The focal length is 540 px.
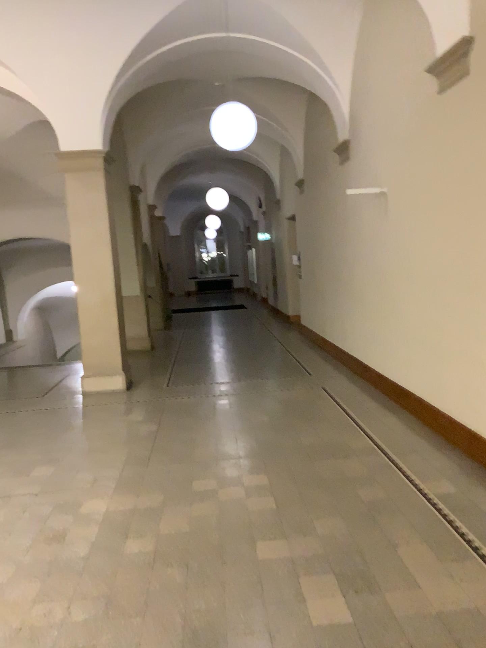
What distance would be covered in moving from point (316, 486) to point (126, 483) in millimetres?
1473

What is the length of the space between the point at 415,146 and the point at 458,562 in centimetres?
347

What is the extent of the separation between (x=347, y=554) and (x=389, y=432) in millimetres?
2021

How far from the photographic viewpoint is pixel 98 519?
3.65 m

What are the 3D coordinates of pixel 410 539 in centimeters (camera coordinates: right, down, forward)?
(100, 132, 318)

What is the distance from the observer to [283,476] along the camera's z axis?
4.18 meters

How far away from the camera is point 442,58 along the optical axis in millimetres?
4105

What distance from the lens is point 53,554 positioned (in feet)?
10.6

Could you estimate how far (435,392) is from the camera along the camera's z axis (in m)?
4.91

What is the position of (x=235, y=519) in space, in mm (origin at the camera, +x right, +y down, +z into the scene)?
(-43, 1336, 3549)

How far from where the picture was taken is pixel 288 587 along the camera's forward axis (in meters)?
2.80

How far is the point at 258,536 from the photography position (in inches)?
130

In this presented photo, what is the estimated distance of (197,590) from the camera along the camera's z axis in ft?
9.24

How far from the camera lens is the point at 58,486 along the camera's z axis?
13.8 feet

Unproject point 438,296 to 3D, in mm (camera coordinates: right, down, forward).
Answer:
(1724, -182, 4719)

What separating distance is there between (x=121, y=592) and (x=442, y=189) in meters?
3.82
